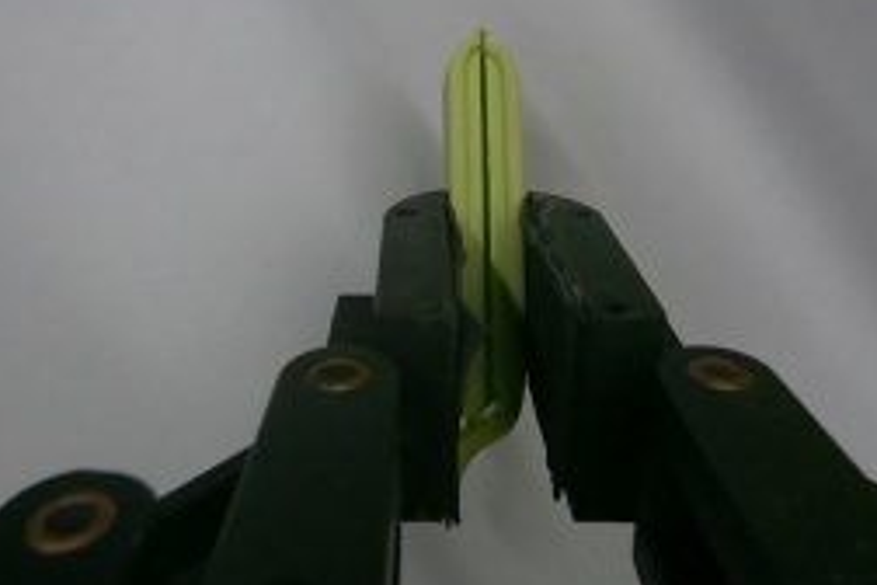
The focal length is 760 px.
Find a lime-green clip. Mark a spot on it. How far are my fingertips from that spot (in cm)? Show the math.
Where the fingertips would meet: pixel (483, 255), depth ~ 11.2 cm
Lime-green clip: pixel (482, 102), depth ~ 9.0 cm
Forward = object depth - fingertip depth = 9.0 - 11.2 = -2.2 cm
Right of the fingertips ~ -0.2 cm
Down from the fingertips ~ -1.9 cm
Total distance = sqrt(forward**2 + right**2 + down**2) = sqrt((-2.2)**2 + (-0.2)**2 + (-1.9)**2) = 2.9 cm
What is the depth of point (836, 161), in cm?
13.8
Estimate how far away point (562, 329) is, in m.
0.077
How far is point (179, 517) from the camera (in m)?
0.063
